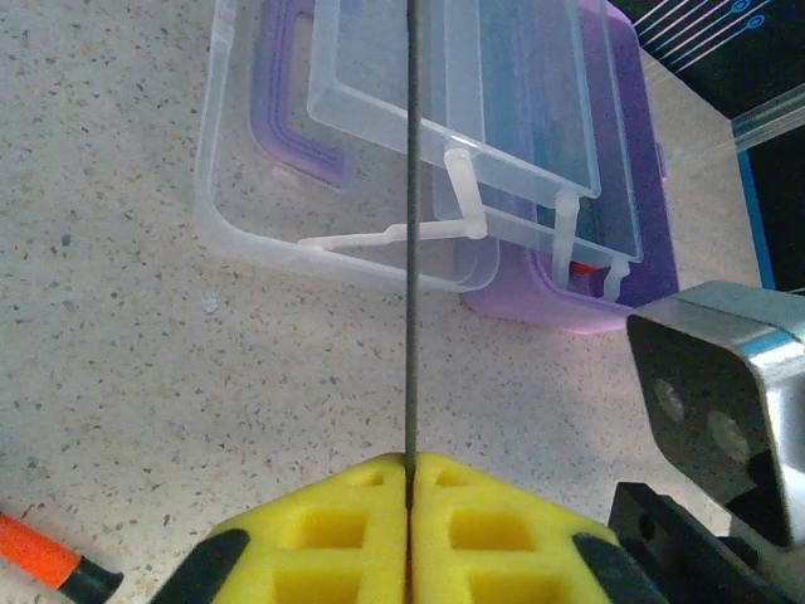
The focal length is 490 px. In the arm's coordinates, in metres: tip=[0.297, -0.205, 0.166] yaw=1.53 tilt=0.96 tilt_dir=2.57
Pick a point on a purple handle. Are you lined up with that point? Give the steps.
Purple handle: at (320, 160)
Spot straight below the gripper: (204, 467)
Gap right in the picture ≈ 0.038 m
Gap up in the picture ≈ 0.164 m
Picture right, in the arm's axes = (cos(yaw), sin(yaw)) = (cos(1.53), sin(1.53)) = (0.041, 0.999)
Picture up, in the arm's axes = (-sin(yaw), cos(yaw)) = (-0.999, 0.041)
Move = gap right × picture right + gap up × picture up = 0.038 × (0.041, 0.999) + 0.164 × (-0.999, 0.041) = (-0.162, 0.045) m
Target = tip + move = (0.297, -0.205) + (-0.162, 0.045) = (0.135, -0.160) m
Distance to move = √((-0.162)² + 0.045²) = 0.168 m
Lined up (within 0.02 m)? 0.168 ≥ 0.02, so no
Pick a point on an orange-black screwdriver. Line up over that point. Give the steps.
Orange-black screwdriver: at (79, 579)
Spot straight below the gripper: (204, 467)
Gap right in the picture ≈ -0.040 m
Gap up in the picture ≈ -0.038 m
Picture right, in the arm's axes = (cos(yaw), sin(yaw)) = (cos(1.53), sin(1.53)) = (0.041, 0.999)
Picture up, in the arm's axes = (-sin(yaw), cos(yaw)) = (-0.999, 0.041)
Move = gap right × picture right + gap up × picture up = -0.040 × (0.041, 0.999) + (-0.038) × (-0.999, 0.041) = (0.036, -0.042) m
Target = tip + move = (0.297, -0.205) + (0.036, -0.042) = (0.333, -0.247) m
Distance to move = √(0.036² + (-0.042)²) = 0.055 m
Lined up before moving (within 0.02 m)? 0.055 ≥ 0.02, so no
